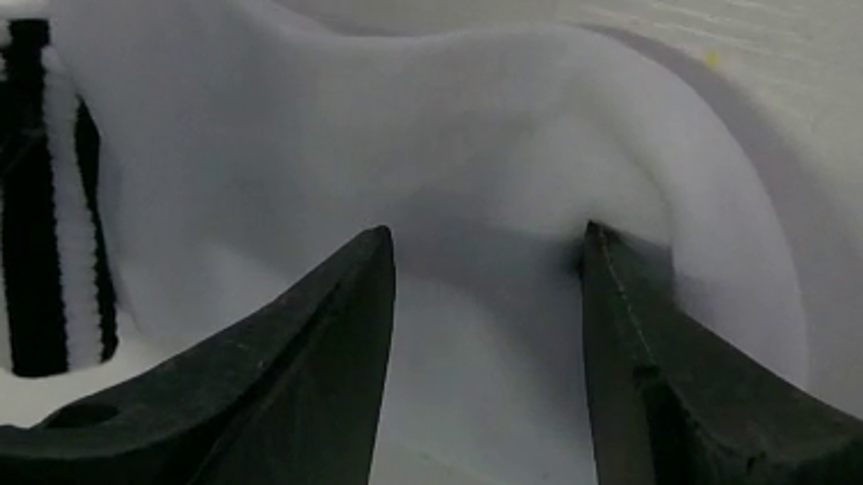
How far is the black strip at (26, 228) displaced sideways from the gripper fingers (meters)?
Roughly 0.099 m left.

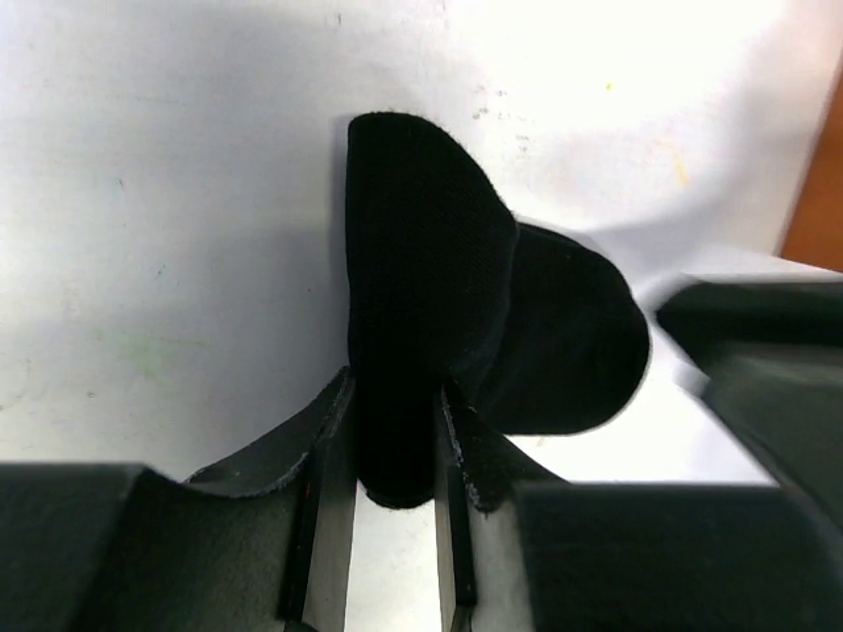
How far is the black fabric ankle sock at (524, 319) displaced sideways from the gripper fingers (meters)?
Roughly 0.042 m right.

